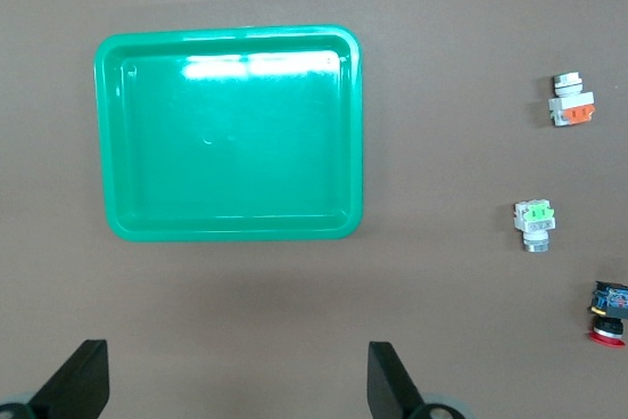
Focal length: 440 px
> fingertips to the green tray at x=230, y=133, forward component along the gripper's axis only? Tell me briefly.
Looks like 42.1 cm.
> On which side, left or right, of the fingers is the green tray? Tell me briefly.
Left!
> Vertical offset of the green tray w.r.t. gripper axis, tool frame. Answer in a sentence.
It's 9.2 cm up.
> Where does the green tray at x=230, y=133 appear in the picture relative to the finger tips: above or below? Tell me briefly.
In the picture, the green tray at x=230, y=133 is above the finger tips.
